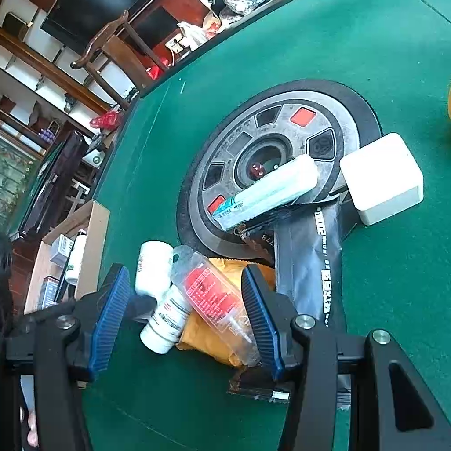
Q1. For my lab report, what is the width of the tube at <269, 187>?
a) 10.0cm
b) 2.1cm
c) 1.0cm
d) 4.6cm
A1. b

Q2. Between the round disc at <276, 147> and the box at <382, 177>, which is nearer the lens?
a) the round disc
b) the box
A2. b

Q3. The tube at <269, 187> is how far from the camera?
a) 151.9cm
b) 17.3cm
c) 73.6cm
d) 35.7cm
A3. b

